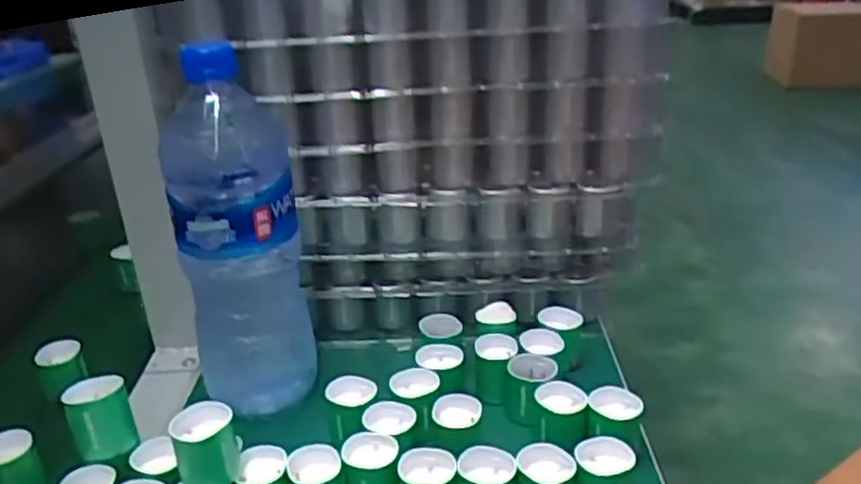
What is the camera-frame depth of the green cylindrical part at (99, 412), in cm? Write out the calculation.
Edges: (88, 377), (109, 459)
Physical size across the view ≈ 4.5 cm
Size in pixels = √((109 − 88)² + (459 − 377)²) = 85 px
Focal length ≈ 740 px
Distance from the camera = focal length × physical size ÷ size in pixels = 740 × 4.5 ÷ 85 = 39.2 cm
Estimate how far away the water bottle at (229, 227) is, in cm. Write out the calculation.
Edges: (202, 42), (276, 412)
Physical size across the view ≈ 23.2 cm
Size in pixels = √((276 − 202)² + (412 − 42)²) = 377 px
Distance from the camera = focal length × physical size ÷ size in pixels = 740 × 23.2 ÷ 377 = 45.5 cm
